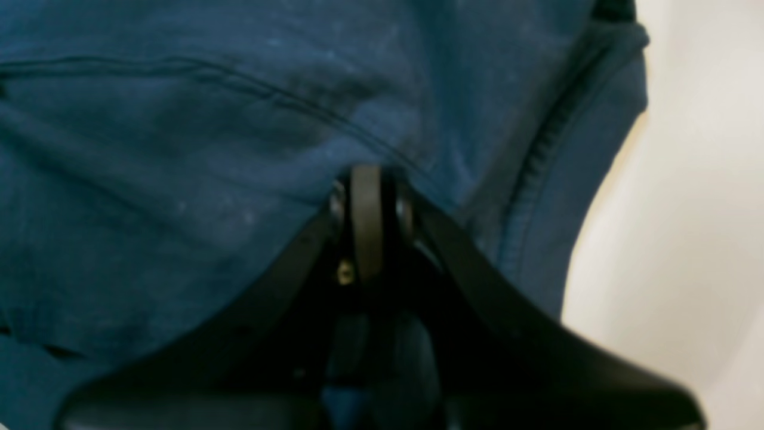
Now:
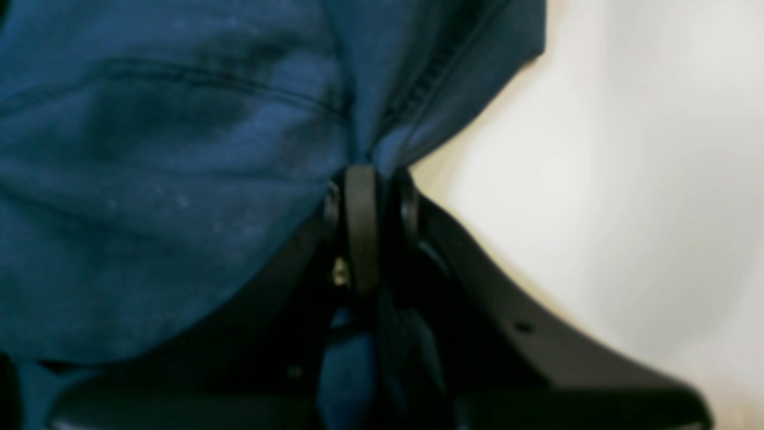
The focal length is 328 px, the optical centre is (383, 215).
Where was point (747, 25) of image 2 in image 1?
out of view
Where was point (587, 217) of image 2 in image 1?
[618, 255]
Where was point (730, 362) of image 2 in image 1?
[727, 415]
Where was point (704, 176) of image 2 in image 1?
[731, 234]
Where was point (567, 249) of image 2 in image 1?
[594, 284]
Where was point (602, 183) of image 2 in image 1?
[637, 225]
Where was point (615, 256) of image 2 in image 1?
[638, 298]
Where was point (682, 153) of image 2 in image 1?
[715, 209]
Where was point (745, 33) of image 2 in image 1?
out of view
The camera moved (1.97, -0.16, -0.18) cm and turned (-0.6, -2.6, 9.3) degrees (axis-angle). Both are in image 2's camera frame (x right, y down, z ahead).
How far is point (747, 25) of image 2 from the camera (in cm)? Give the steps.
In image 1: out of view, so can't triangulate
Estimated depth ≈ 11.3 cm
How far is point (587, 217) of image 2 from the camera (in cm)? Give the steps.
In image 1: (618, 255)
Lens distortion: small
Without the rotation = (618, 255) rotated by (0.6, 2.6, -9.3) degrees = (644, 212)
Disparity in x = 644 - 587 = 57 px
Pixels from centre = 644 - 383 = 261 px
Depth = (focal length · move right - pixels from centre · move ahead) / disparity = (328 · 1.97 - 261 · (-0.18)) / 57 = (646.16 - (-46.98)) / 57 = 693.14 / 57 = 12.2 cm
